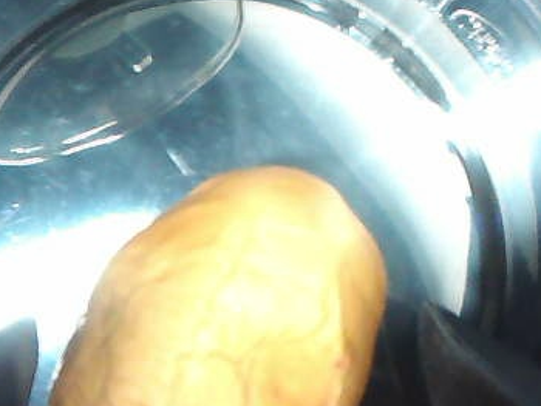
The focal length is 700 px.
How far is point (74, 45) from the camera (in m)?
0.173
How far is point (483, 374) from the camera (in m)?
0.100
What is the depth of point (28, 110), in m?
0.173
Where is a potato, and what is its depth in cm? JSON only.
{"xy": [207, 394], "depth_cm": 9.6}
